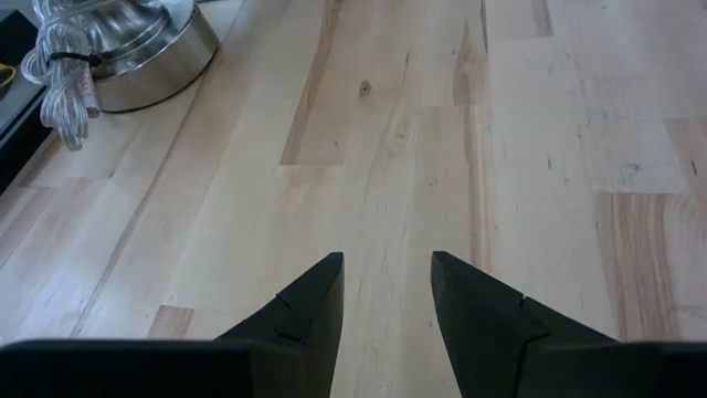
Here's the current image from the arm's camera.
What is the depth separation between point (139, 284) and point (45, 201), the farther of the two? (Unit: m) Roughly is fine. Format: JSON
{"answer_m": 0.05}

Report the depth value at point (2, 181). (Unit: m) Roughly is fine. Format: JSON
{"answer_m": 0.28}

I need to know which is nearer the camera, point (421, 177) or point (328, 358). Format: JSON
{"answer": "point (328, 358)"}

